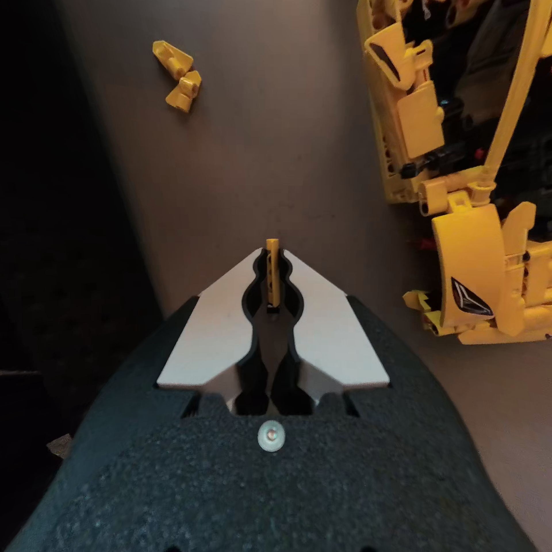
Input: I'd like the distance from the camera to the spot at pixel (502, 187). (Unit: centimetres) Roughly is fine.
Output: 10 centimetres
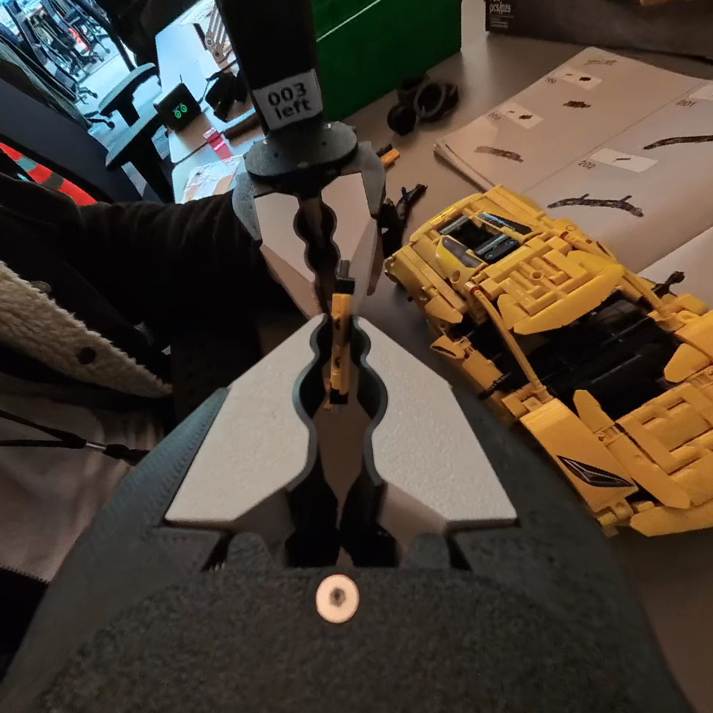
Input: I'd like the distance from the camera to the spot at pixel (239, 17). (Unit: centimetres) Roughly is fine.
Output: 17 centimetres
